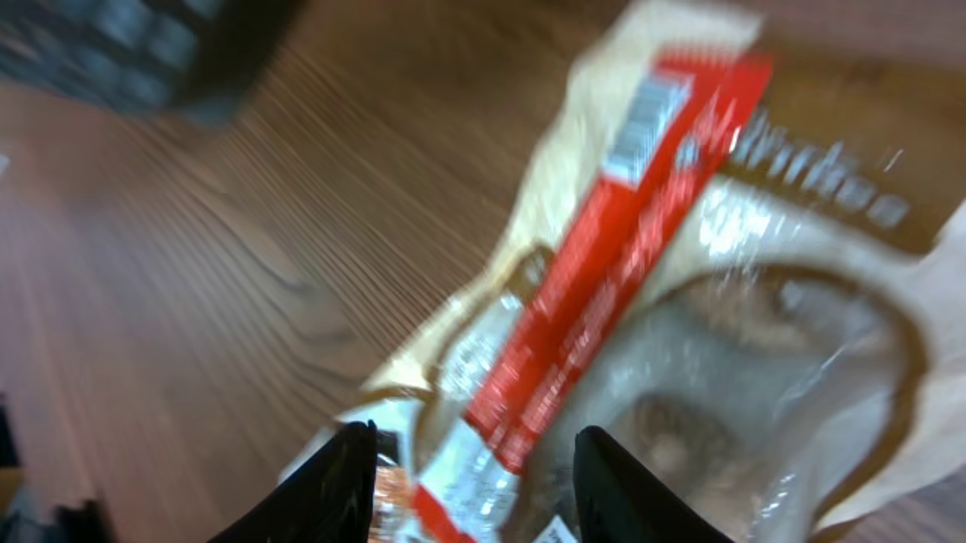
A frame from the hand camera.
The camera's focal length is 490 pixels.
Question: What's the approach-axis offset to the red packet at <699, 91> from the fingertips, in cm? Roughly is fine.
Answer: 7 centimeters

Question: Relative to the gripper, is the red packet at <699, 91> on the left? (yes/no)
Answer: no

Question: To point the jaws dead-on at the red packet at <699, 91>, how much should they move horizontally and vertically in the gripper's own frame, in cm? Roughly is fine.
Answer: right by 6 centimeters; up by 6 centimeters

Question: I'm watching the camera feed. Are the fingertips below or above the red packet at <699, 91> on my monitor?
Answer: below

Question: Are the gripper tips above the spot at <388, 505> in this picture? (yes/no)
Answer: yes

